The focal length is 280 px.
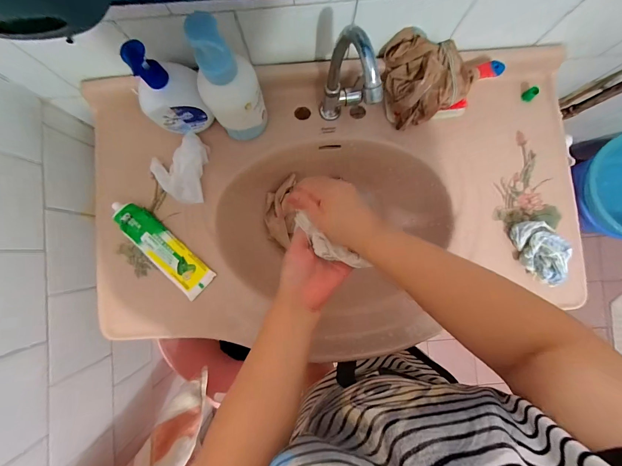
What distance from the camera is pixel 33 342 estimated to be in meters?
0.45

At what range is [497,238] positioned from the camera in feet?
1.51

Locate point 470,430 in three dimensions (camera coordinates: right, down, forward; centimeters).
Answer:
(11.7, 14.6, 20.8)

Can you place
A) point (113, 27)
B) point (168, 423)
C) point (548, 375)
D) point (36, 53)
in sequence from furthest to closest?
point (168, 423), point (36, 53), point (113, 27), point (548, 375)

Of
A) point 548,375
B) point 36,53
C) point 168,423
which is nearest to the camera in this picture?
point 548,375

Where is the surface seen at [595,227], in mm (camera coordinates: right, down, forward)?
(895, -17, 886)

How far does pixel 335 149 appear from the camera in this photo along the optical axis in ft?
1.64

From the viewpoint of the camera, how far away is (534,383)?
0.24 meters

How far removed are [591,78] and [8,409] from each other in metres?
1.11

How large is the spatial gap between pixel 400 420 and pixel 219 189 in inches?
16.33

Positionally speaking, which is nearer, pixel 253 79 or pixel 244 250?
pixel 253 79

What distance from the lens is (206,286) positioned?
18.20 inches

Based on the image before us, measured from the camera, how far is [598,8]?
0.38m

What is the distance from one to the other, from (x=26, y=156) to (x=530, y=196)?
0.84 m

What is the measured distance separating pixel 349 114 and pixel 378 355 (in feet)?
1.34

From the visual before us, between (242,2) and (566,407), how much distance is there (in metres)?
0.50

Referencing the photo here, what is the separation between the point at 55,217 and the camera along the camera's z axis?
1.648 ft

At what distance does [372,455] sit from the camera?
0.24 m

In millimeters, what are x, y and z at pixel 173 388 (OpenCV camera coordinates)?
(-399, 449, 815)

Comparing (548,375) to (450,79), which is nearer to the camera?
(548,375)

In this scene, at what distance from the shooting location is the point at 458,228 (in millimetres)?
469

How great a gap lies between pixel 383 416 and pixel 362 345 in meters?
0.20

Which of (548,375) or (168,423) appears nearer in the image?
(548,375)
